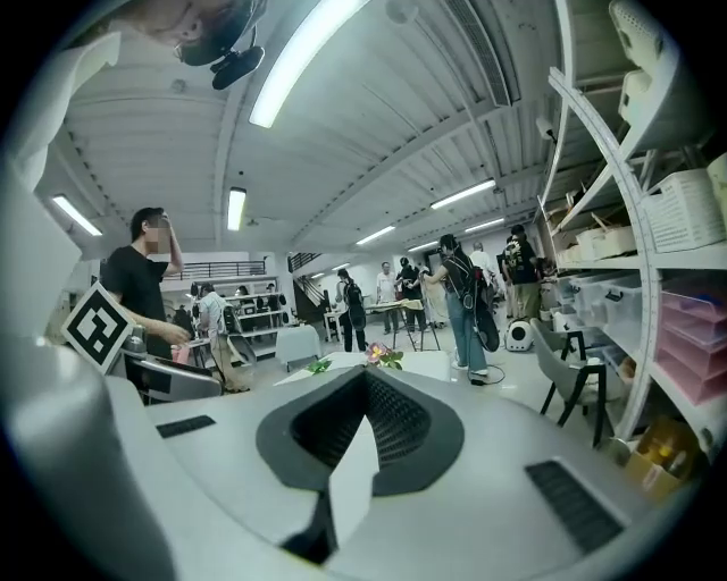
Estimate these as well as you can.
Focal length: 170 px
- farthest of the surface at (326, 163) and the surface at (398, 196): The surface at (398, 196)
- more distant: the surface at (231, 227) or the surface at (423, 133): The surface at (231, 227)
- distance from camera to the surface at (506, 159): 2.07 m
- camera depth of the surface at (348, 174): 2.37 m
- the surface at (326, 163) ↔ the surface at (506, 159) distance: 2.99 m
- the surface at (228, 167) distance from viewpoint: 1.57 m
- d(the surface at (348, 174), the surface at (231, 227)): 2.14 m
